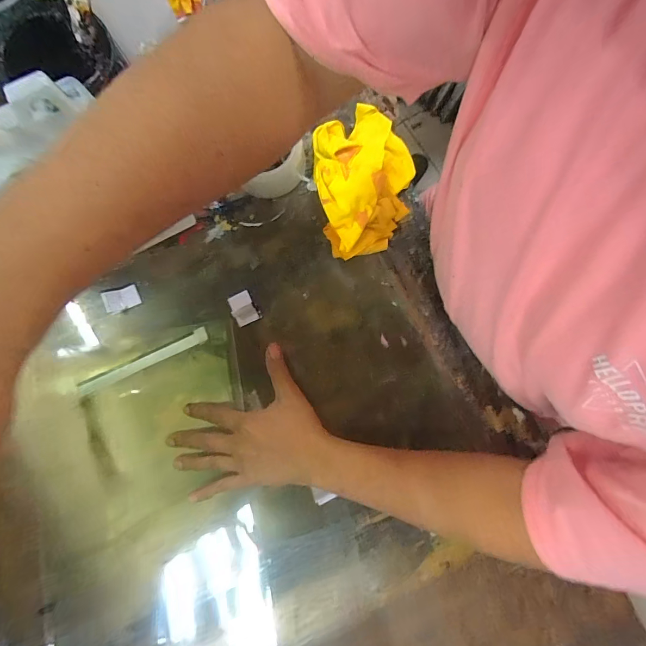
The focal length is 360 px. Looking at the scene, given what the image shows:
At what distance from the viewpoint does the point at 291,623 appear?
16.50 inches

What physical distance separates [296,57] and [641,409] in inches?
11.93

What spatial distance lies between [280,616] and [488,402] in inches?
13.46

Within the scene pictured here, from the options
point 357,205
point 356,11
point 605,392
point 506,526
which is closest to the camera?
point 356,11

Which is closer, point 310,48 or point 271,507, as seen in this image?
point 310,48

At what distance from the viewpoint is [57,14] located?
0.333 metres

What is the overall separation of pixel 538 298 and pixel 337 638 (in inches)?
16.99

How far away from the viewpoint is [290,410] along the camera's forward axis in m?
0.405

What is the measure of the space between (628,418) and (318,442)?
269 mm

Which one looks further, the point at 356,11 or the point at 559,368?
the point at 559,368

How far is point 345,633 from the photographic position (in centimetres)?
41.9

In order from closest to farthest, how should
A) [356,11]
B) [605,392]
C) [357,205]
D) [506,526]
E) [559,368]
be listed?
[356,11]
[605,392]
[559,368]
[506,526]
[357,205]

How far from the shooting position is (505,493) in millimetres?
325

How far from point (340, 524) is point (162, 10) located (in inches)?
24.49

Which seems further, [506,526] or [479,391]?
[479,391]

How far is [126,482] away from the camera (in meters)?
0.527

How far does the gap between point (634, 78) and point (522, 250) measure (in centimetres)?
11.6

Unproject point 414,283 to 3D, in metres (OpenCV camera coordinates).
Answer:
(0.118, -0.051, 0.454)

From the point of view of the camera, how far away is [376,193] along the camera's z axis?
0.431 meters

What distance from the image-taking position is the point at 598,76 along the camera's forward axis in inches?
6.80

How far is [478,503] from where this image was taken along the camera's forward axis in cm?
32.7

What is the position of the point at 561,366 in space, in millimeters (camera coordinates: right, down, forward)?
(174, 32, 253)

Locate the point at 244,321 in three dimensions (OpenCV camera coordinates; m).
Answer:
(-0.096, -0.003, 0.458)
